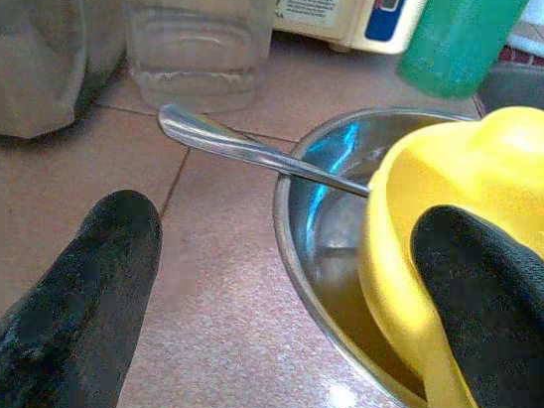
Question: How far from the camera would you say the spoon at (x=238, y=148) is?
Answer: Looks like 151 millimeters.

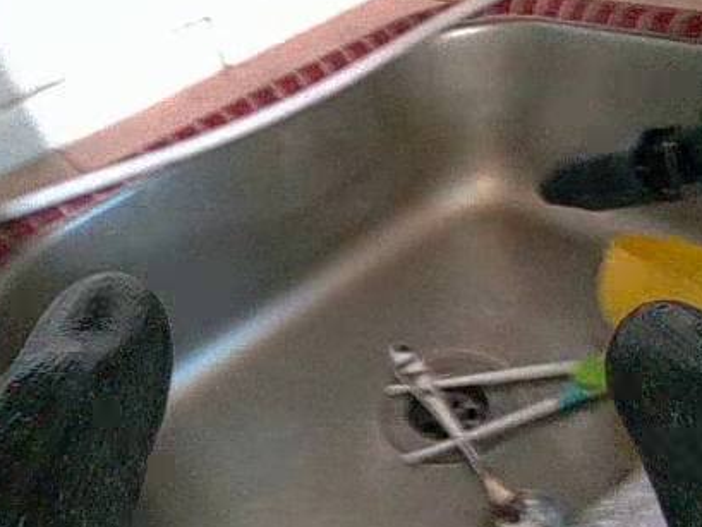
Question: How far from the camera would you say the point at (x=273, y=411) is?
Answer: Looks like 438 millimeters.

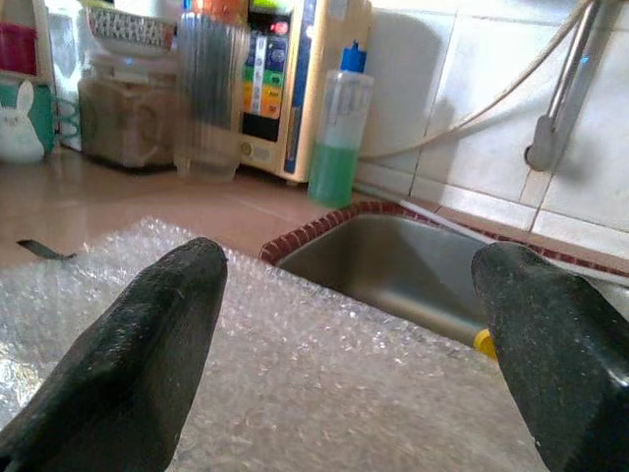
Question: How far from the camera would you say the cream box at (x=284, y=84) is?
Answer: Looks like 522 millimeters.

